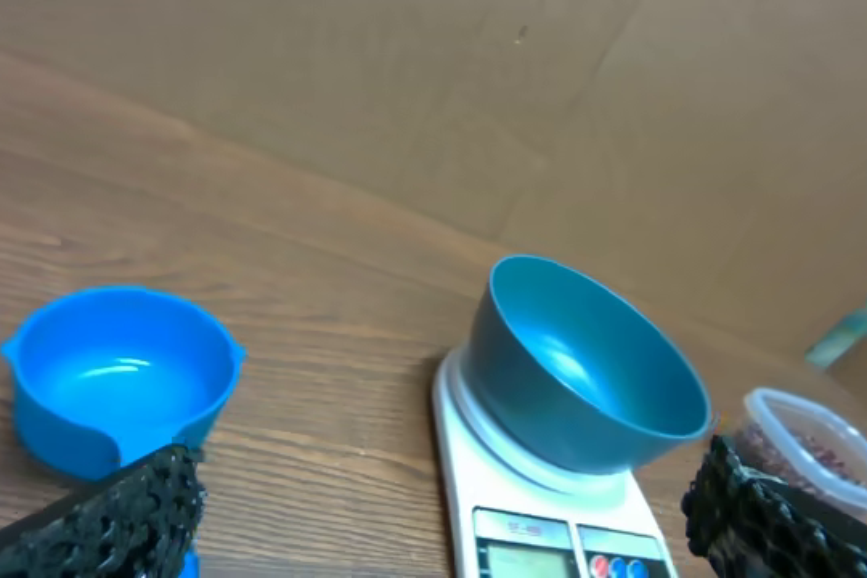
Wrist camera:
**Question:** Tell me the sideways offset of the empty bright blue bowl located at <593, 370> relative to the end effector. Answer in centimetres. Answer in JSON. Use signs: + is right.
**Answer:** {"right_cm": 11.0}

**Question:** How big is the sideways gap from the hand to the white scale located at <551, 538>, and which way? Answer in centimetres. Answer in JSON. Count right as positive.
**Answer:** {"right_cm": 5.5}

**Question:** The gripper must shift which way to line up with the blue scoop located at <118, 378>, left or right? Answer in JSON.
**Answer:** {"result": "left"}

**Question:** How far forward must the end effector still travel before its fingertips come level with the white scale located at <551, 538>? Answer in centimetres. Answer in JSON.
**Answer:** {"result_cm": 13.5}

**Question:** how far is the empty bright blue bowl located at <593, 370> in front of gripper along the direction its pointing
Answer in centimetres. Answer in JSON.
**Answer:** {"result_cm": 27.9}

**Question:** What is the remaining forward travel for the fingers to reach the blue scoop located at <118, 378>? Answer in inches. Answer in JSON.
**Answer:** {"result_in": 5.7}

